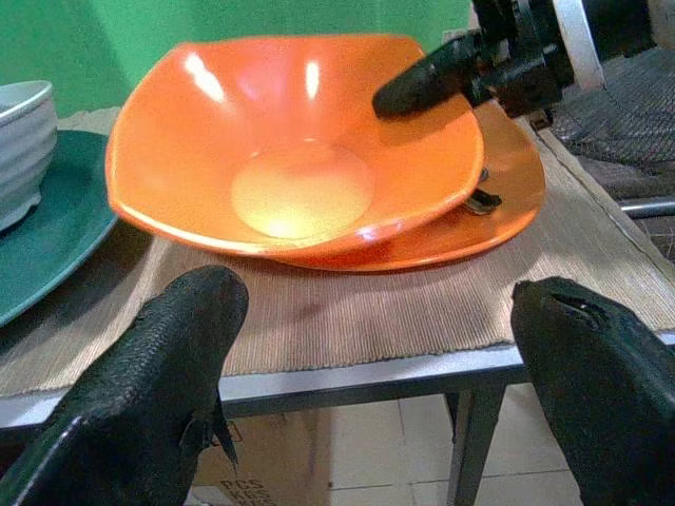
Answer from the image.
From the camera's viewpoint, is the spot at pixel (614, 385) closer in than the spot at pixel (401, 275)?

Yes

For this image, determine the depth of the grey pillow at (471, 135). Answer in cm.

Grey pillow not found

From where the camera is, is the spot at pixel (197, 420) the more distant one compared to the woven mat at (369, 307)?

No

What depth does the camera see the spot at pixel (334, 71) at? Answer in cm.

~27.8 centimeters

